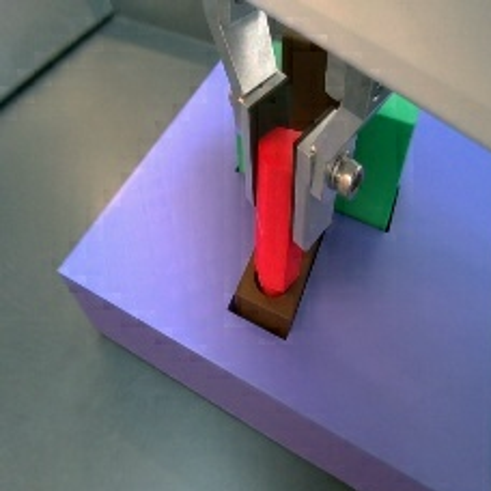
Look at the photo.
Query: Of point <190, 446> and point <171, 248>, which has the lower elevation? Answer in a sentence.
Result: Point <190, 446> is lower.
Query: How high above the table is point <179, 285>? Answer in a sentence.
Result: Its height is 5.4 centimetres.
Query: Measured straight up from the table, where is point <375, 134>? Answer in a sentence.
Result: It's 10.0 centimetres up.
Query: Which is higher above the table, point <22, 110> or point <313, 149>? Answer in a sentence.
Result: Point <313, 149> is higher.
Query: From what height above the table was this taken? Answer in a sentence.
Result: It's 20.5 centimetres up.
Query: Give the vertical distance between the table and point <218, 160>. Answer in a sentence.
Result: It's 5.3 centimetres up.
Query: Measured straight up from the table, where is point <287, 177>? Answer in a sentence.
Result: Its height is 11.0 centimetres.
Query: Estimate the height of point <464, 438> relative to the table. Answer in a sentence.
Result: It's 5.4 centimetres up.
